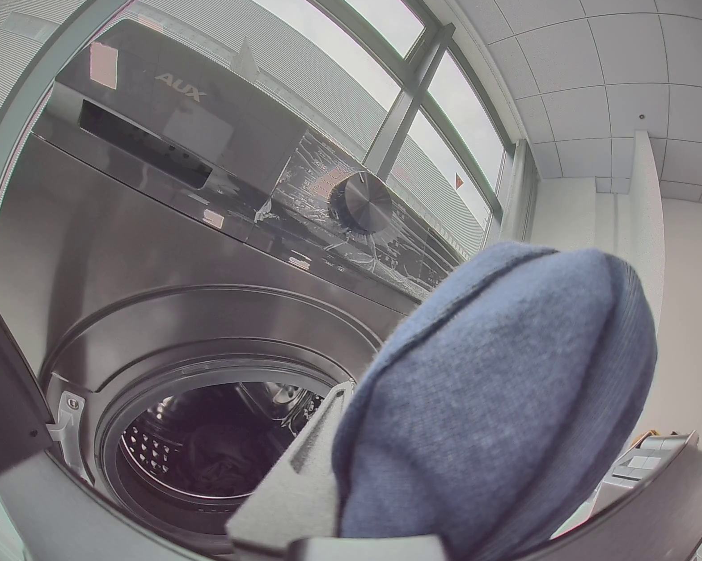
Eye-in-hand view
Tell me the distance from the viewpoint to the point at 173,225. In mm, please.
~139 millimeters.
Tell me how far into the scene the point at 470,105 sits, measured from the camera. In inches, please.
~59.8 inches.
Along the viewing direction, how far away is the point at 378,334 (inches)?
~10.4 inches.
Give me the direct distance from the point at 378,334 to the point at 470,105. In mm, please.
~2228 millimeters.
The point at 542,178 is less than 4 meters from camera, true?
Yep.
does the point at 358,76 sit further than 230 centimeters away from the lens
Nope.
